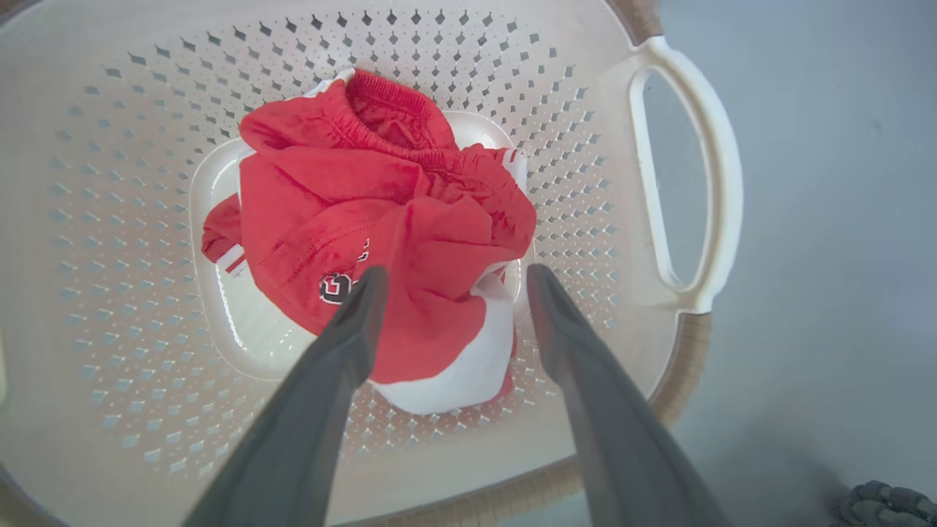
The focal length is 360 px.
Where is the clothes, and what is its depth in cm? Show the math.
Position in the image: (381, 198)
Opposite edges: (254, 110), (514, 328)
Span in the image = sqrt((514 - 254)**2 + (328 - 110)**2) = 339 px
Physical span ~ 19.7 cm
Depth = focal length * physical span / span in the image = 360 * 19.7 / 339 = 20.9 cm
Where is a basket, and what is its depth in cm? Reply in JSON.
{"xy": [110, 183], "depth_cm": 19.2}
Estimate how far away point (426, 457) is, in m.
0.176
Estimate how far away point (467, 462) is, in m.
0.169
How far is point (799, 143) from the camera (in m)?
0.339
